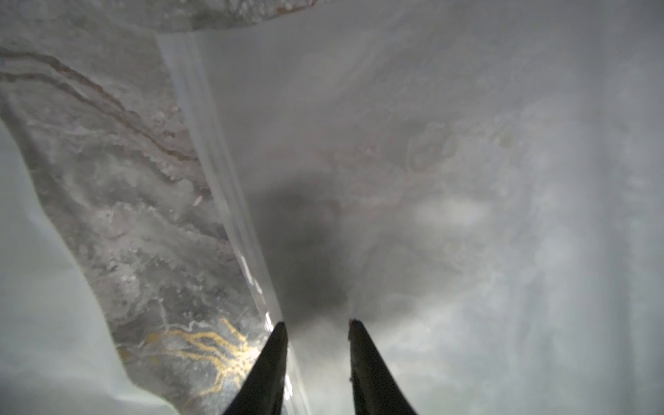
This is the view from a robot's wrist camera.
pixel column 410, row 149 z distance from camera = 9 centimeters
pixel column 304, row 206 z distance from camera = 10 centimeters
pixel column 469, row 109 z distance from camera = 9 centimeters
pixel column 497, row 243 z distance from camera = 10 centimeters
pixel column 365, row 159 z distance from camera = 10 centimeters
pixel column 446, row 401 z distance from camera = 11 centimeters
